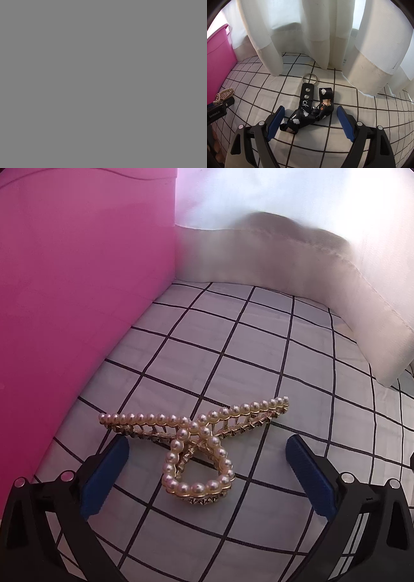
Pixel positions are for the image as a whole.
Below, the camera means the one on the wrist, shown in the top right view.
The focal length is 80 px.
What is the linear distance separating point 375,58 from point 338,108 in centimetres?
9.2

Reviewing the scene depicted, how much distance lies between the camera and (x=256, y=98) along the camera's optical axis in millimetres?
132

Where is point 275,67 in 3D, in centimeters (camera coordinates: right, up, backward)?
(-7.0, 4.2, -14.3)

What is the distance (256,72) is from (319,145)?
8.42 inches

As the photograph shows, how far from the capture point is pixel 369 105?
0.426ft

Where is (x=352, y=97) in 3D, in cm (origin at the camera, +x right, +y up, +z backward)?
(7.9, -1.8, -13.9)

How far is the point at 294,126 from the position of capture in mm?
97

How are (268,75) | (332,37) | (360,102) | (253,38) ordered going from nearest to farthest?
1. (253,38)
2. (332,37)
3. (360,102)
4. (268,75)

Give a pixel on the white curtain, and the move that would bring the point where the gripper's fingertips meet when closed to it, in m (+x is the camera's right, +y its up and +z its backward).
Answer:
(323, 38), offset (0.018, 0.114, 0.022)

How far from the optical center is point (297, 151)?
0.291 feet

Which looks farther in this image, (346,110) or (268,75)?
(268,75)

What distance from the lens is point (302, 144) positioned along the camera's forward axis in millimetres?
96

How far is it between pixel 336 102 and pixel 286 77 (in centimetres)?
11.1

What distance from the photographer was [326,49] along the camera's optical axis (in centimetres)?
12.5

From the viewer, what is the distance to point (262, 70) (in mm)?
173

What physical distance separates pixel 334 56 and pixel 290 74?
0.096m

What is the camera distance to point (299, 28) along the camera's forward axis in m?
0.142
